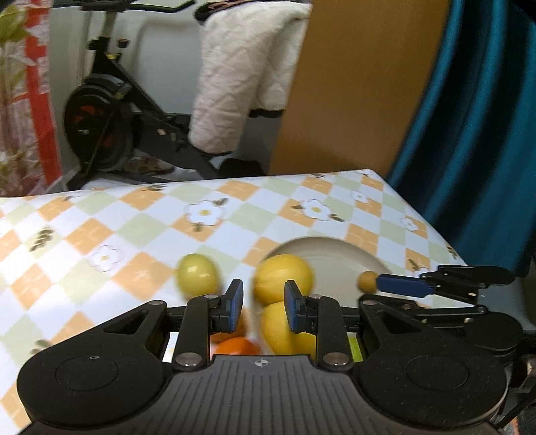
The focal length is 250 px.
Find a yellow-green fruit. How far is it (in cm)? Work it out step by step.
Position in the image: (270, 277)
Edges: (253, 284), (311, 270)
Size in pixels = √((311 − 253)² + (284 − 270)²) = 60 px
True size ≈ 5.8 cm
Distance = focal length × true size / size in pixels = 250 × 5.8 / 60 = 24.2 cm
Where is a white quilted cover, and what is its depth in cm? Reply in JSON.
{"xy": [250, 42], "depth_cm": 52.7}
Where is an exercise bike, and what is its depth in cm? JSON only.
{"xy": [110, 116], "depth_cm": 84.8}
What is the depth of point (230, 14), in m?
0.54
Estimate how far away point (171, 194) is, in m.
0.37
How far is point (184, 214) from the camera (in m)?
0.34
